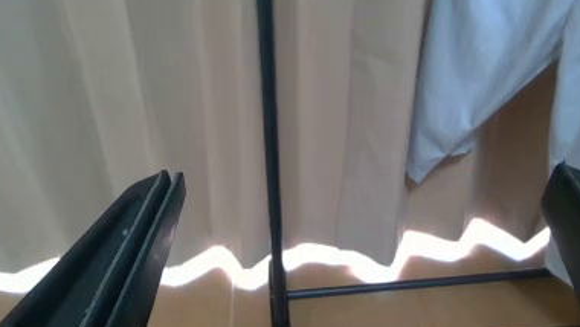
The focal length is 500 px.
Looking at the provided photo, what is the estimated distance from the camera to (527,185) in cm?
102.3

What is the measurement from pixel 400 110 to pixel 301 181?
284 mm

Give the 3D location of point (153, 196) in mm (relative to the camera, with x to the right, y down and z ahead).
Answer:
(-38, 9, 143)

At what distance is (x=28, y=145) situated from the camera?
36.26 inches

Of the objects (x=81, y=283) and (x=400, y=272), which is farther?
(x=400, y=272)

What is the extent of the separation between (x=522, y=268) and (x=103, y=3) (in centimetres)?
97.2

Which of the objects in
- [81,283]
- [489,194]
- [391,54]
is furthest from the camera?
[489,194]

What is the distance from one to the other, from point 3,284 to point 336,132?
0.802 metres

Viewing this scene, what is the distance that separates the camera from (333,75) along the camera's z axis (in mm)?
929

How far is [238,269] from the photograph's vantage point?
1.122m

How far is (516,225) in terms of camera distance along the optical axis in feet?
3.539

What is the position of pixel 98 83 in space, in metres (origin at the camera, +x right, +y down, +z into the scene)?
(-0.324, -0.135, 0.887)

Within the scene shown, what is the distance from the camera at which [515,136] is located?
97.1 cm

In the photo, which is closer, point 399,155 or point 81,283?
point 81,283

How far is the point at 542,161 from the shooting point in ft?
3.233

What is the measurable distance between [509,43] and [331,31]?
29.4cm

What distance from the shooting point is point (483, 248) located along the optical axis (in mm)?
1131

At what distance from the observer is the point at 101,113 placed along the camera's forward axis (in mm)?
922

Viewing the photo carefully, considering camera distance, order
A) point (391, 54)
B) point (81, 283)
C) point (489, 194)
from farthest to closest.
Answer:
point (489, 194) > point (391, 54) > point (81, 283)

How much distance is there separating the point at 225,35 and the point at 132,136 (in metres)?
0.256

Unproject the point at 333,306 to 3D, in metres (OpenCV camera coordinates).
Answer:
(0.093, 0.301, 1.032)

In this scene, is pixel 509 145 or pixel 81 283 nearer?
pixel 81 283

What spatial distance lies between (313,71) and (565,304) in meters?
0.707
